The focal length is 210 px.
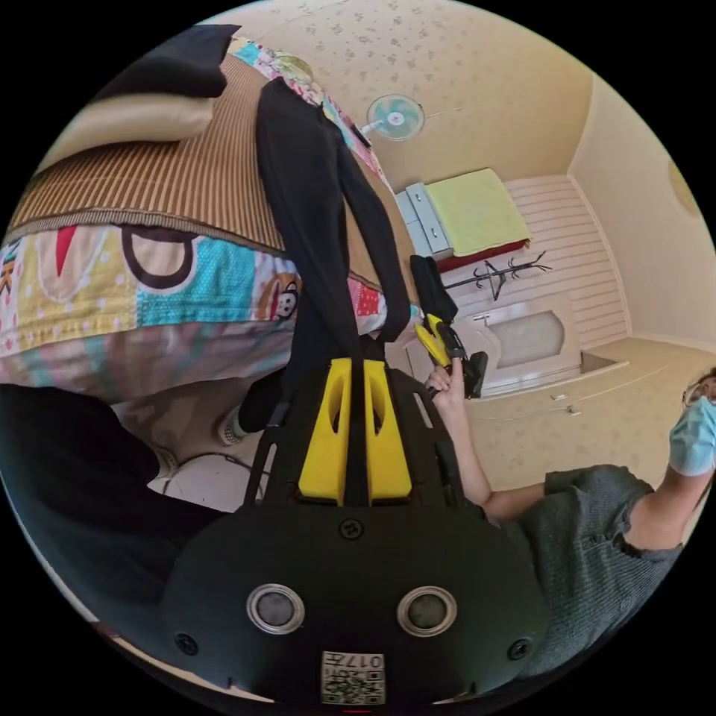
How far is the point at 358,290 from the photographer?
493 mm

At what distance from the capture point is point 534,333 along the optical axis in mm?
2415

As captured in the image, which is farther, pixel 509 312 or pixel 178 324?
pixel 509 312

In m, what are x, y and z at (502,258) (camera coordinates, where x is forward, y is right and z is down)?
(2.370, 2.044, -1.555)

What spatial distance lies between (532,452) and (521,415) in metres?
0.555

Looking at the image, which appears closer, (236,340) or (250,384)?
(236,340)

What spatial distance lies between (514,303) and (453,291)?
0.931 meters

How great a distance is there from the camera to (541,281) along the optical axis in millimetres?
2201

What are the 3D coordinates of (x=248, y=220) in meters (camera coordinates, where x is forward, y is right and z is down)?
(0.226, -0.154, -0.203)

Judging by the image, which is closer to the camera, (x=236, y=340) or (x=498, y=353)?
(x=236, y=340)

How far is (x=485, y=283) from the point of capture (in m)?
2.572

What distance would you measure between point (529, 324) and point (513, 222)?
1.441 metres

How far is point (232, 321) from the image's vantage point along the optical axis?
244 millimetres

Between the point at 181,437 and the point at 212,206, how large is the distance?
86.6 cm

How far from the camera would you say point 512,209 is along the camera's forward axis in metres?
1.880

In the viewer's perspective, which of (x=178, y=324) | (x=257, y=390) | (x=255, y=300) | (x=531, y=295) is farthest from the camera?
(x=531, y=295)

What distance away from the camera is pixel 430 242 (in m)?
2.343

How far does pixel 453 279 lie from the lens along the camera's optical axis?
9.290 feet

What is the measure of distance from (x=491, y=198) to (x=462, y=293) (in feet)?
4.912

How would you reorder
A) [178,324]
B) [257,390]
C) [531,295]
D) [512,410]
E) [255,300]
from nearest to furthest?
[178,324], [255,300], [257,390], [512,410], [531,295]

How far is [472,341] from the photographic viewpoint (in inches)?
113.40

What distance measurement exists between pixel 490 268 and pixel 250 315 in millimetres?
3241

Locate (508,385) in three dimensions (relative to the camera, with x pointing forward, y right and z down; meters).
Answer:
(2.685, 2.223, 0.282)
